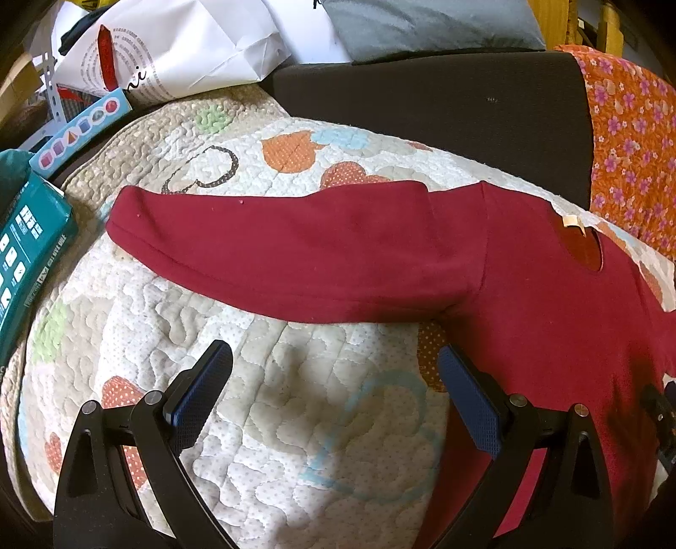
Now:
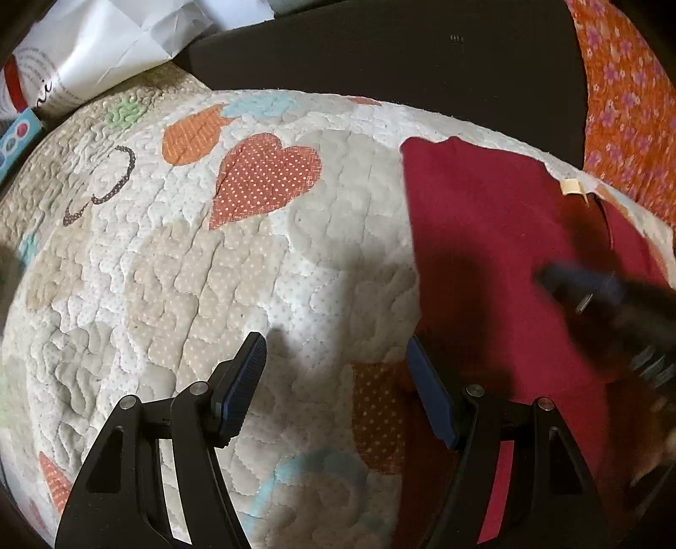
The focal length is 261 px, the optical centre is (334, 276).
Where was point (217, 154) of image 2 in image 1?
[317, 170]
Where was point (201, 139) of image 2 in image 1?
[299, 156]
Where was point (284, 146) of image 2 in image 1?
[367, 174]
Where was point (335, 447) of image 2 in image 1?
[407, 367]
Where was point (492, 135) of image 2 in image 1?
[513, 180]
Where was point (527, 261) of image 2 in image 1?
[530, 264]
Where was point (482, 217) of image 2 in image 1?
[500, 235]
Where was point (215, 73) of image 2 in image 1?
[293, 102]
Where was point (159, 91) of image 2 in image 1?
[242, 106]
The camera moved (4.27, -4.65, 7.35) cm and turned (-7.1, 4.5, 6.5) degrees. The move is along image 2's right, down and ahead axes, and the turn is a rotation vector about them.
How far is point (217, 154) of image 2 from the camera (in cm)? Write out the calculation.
In image 1: (317, 170)
Lens distortion: too large to triangulate
Depth ≈ 18.9 cm
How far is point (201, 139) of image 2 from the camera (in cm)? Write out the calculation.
In image 1: (299, 156)
Lens distortion: too large to triangulate
Depth ≈ 20.0 cm
